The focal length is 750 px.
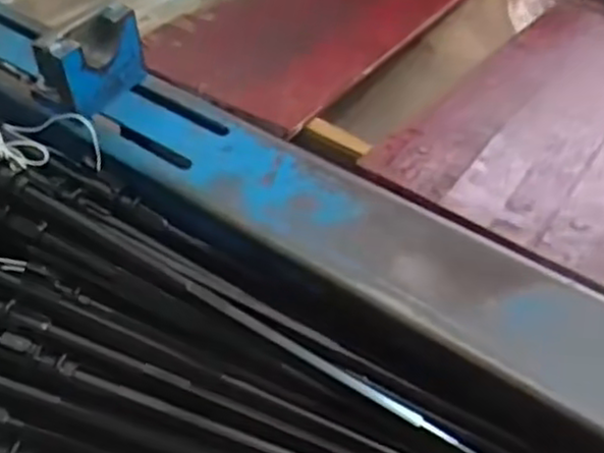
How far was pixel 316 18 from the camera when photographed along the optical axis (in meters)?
0.67

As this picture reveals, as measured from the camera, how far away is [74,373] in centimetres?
42.8

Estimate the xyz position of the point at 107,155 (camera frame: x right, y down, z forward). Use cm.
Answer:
(-13.4, -4.9, 50.5)

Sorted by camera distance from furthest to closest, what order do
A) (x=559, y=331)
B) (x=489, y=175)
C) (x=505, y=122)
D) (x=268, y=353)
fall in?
(x=505, y=122) > (x=489, y=175) > (x=268, y=353) > (x=559, y=331)

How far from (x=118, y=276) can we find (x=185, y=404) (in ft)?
0.30

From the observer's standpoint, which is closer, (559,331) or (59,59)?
(559,331)

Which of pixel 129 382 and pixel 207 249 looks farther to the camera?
pixel 207 249

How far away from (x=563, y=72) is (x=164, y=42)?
1.062ft

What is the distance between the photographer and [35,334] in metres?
0.43

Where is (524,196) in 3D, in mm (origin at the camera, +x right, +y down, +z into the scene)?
(141, -19, 492)

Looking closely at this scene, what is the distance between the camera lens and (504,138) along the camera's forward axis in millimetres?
546

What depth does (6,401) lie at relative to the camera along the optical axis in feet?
1.36

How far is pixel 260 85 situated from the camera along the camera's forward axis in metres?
0.57

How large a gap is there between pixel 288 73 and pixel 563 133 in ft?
0.68

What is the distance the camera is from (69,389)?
16.68 inches

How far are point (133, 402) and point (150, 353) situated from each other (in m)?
0.03

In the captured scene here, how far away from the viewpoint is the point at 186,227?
498 millimetres

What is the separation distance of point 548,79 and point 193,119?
0.29 m

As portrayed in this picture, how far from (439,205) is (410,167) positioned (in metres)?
0.04

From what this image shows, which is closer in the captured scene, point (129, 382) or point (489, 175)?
point (129, 382)

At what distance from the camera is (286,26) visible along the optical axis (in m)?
0.65

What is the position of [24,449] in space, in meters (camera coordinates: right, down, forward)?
(-0.149, 0.120, 0.398)

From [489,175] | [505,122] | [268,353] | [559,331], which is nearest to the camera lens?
[559,331]
